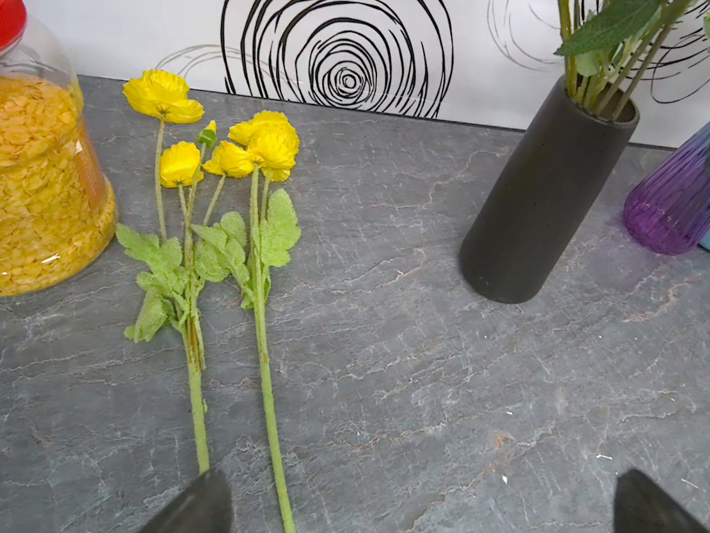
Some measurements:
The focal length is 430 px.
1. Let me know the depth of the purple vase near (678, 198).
Approximately 480 millimetres
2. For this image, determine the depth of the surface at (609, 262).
Approximately 506 millimetres
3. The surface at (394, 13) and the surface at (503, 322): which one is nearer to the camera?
The surface at (503, 322)
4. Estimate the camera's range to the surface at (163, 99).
Approximately 454 millimetres
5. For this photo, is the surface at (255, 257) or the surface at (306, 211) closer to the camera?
The surface at (255, 257)
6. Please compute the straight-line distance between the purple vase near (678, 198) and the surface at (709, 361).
Approximately 187 millimetres
